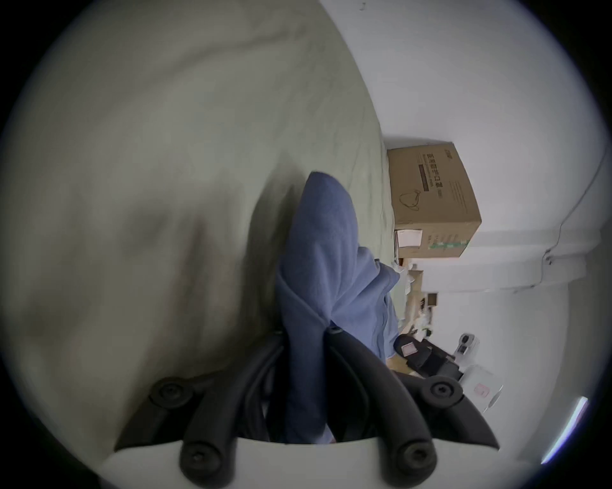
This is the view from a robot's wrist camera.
[request] Need depth of the spot at pixel (381, 127) from the camera. Use metres. Leave out the unit.
[reply] 0.905
[request] What is the depth value of the spot at pixel (371, 188), in metres? Leave out the unit.
[reply] 0.338
[request] Who is nearer to the camera, the spot at pixel (410, 146) or the spot at pixel (367, 231)?
[reply] spot at pixel (367, 231)
[request] The spot at pixel (431, 185) and the spot at pixel (351, 97): which one is nearer to the camera?
[reply] spot at pixel (351, 97)
[request] Please verify whether the lens is less than 0.43 m from the spot at pixel (420, 138).
[reply] No.
[request] Using depth, how far is the spot at pixel (410, 146) from the spot at pixel (420, 138), in metres? Leave out the unit.
[reply] 0.097
[request] How far is the spot at pixel (431, 185) from the spot at pixel (367, 231), in metres? Leave out the unit.
[reply] 0.847
